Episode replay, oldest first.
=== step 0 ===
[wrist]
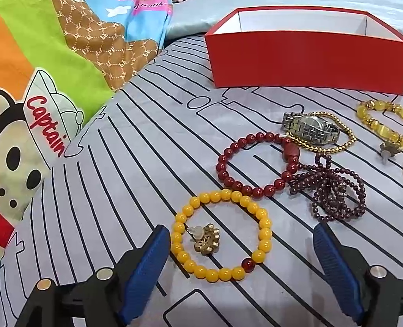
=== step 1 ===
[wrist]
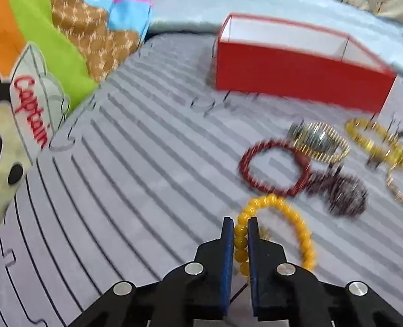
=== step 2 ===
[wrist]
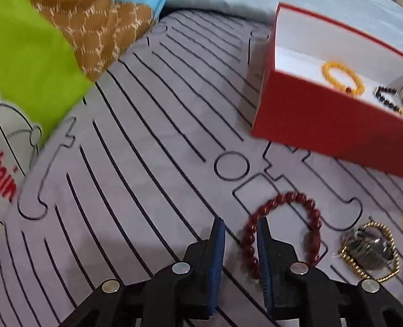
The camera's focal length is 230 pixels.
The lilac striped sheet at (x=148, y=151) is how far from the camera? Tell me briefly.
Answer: Estimated at 6.7 in.
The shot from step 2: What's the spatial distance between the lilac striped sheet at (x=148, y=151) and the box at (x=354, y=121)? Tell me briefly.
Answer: 5.9 in
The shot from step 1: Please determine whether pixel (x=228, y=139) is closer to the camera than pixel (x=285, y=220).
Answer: Nope.
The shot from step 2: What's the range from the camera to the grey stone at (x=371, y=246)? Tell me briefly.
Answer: The grey stone at (x=371, y=246) sits about 4.7 in away.
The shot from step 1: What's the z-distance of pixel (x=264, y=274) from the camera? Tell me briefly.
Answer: Around 2.7 in.
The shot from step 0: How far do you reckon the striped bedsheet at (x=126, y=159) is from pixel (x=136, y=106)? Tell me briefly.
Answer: 3.6 in or so.
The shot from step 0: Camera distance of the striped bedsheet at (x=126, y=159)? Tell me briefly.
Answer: The depth is 8.2 in.
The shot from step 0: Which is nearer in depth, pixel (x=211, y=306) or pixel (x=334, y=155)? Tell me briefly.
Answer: That's pixel (x=211, y=306).
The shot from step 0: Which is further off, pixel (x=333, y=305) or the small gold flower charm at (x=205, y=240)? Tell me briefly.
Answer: I think the small gold flower charm at (x=205, y=240).
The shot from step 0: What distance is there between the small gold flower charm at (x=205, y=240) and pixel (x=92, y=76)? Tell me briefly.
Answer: Looks like 13.2 in.
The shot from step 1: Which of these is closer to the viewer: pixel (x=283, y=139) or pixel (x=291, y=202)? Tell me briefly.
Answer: The nearer one is pixel (x=291, y=202).
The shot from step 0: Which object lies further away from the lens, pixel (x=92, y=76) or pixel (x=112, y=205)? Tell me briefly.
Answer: The more distant is pixel (x=92, y=76).
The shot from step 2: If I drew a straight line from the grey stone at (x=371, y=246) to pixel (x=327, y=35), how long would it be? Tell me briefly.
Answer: The distance is about 10.2 in.
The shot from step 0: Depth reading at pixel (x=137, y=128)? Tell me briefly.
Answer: Around 9.5 in.
